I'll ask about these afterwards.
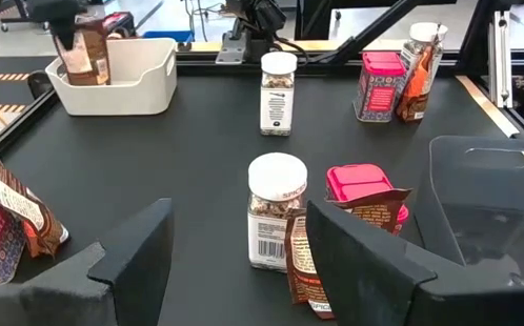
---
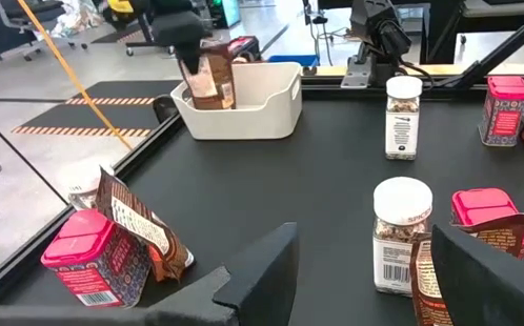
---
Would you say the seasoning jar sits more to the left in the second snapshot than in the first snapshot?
no

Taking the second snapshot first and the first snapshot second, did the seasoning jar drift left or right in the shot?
left

